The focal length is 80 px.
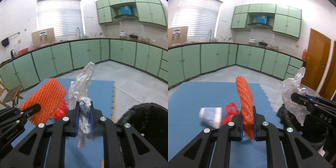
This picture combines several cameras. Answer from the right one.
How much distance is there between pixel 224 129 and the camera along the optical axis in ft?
0.202

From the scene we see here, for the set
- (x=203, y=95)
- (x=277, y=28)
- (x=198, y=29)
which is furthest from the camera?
(x=277, y=28)

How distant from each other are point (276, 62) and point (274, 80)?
0.501 meters

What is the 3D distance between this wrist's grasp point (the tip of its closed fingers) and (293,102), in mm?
102

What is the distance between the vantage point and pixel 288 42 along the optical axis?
6.933 ft

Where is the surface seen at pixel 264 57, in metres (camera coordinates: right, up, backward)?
(0.366, 0.742, -2.157)

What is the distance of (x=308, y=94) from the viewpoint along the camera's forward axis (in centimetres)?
178.4

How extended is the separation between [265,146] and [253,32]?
306.9 cm

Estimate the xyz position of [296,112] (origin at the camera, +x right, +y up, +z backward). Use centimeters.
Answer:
(10.2, -6.3, -15.0)

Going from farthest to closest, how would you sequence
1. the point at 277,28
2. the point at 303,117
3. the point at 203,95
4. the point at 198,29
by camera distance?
the point at 277,28 → the point at 198,29 → the point at 203,95 → the point at 303,117

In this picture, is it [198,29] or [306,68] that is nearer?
[198,29]

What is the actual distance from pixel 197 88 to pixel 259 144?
16.80 inches

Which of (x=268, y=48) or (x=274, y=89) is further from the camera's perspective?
(x=268, y=48)

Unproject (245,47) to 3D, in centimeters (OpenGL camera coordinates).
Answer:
(-20.0, 116.1, -228.7)

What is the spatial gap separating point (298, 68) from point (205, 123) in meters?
2.200

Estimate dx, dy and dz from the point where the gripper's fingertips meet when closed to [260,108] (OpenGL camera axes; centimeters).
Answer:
(4.5, -6.8, -22.3)

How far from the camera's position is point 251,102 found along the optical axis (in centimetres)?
11.3

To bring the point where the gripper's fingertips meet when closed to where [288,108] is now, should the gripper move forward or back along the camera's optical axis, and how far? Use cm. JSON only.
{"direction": "forward", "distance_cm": 3.6}

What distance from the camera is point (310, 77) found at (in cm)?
213.1

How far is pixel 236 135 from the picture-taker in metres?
0.059

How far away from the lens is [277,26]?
1.717 metres

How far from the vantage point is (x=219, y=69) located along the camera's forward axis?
207.9 cm

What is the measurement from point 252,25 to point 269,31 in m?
0.613

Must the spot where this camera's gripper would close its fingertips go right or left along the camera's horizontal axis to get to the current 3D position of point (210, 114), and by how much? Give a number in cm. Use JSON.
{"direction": "left", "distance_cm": 13.0}

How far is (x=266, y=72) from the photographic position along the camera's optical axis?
89.98 inches

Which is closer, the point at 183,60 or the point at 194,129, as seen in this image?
the point at 194,129

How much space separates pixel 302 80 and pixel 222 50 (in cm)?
262.9
